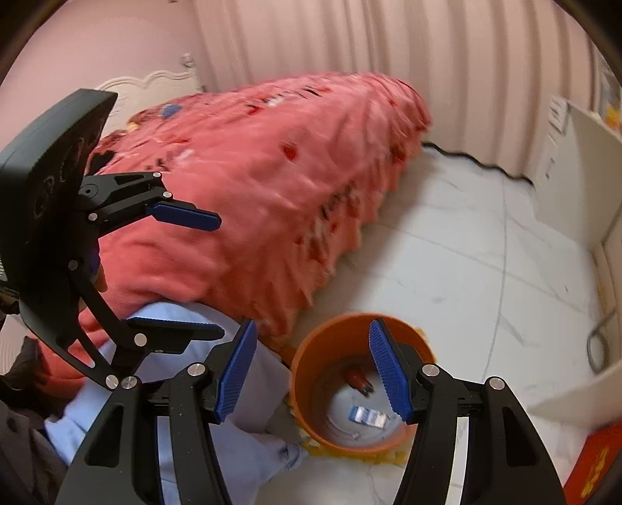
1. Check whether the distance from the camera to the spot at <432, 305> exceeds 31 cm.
Yep
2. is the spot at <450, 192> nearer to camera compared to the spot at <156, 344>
Nope
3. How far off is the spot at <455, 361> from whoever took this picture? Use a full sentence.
Relative to the camera, the spot at <455, 361> sits at a depth of 59.2 cm.
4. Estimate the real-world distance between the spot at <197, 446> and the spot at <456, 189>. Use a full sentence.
The distance from the spot at <197, 446> to the spot at <456, 189> is 143.1 cm.
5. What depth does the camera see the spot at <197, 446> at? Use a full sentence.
The camera's distance to the spot at <197, 446> comes out to 4.4 cm.
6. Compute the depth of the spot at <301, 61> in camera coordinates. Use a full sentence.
The spot at <301, 61> sits 137.1 cm from the camera.
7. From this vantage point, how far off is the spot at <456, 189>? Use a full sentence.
The spot at <456, 189> has a depth from the camera of 110.9 cm.
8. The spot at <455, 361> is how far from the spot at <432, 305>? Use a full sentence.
Measured in 3D, the distance from the spot at <432, 305> to the spot at <455, 361> is 21.0 cm.
